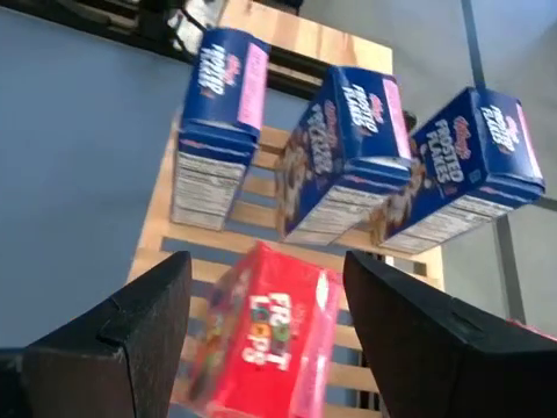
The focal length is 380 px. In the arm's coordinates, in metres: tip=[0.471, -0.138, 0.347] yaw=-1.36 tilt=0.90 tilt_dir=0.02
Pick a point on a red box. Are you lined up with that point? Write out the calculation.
Red box: pixel (261, 331)
Where the gripper would land if lowered straight down: (237, 314)
Error right in the image ≈ 0.009 m
Error up in the image ≈ -0.007 m
Image right, in the arm's axes = (cos(yaw), sin(yaw)) = (cos(-1.36), sin(-1.36)) = (0.209, -0.978)
Image up, in the arm's axes = (-sin(yaw), cos(yaw)) = (0.978, 0.209)
Move = error right × image right + error up × image up = 0.009 × (0.209, -0.978) + (-0.007) × (0.978, 0.209) = (-0.005, -0.010) m
Target = tip + move = (0.471, -0.138) + (-0.005, -0.010) = (0.466, -0.148) m
Length of the move = √((-0.005)² + (-0.010)²) = 0.011 m
Lined up (within 0.02 m)? 0.011 < 0.02, so yes
